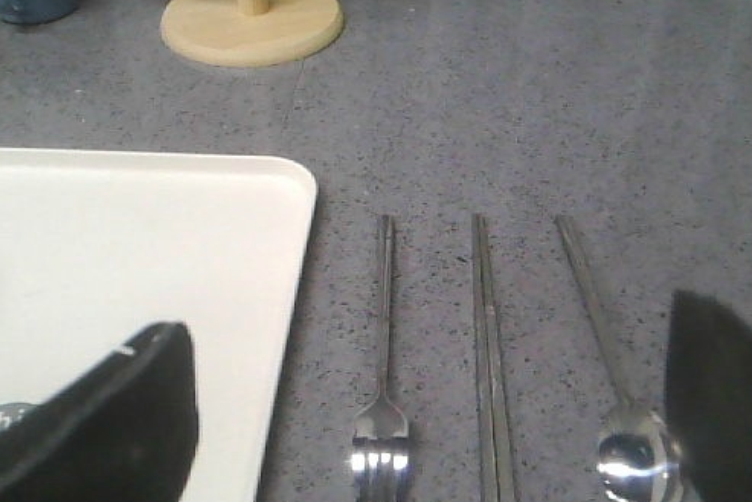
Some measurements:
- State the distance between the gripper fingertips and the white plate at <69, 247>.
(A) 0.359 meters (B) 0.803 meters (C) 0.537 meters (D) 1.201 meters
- A
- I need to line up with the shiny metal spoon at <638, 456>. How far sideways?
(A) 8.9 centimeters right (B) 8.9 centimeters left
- A
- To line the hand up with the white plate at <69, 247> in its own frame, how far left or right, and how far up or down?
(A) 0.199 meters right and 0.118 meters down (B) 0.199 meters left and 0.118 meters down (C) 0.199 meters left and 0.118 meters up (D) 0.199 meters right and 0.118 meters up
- B
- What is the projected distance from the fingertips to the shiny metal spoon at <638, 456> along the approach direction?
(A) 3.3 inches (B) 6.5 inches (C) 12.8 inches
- B
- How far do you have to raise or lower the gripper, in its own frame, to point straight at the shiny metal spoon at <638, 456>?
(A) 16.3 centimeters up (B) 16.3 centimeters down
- B
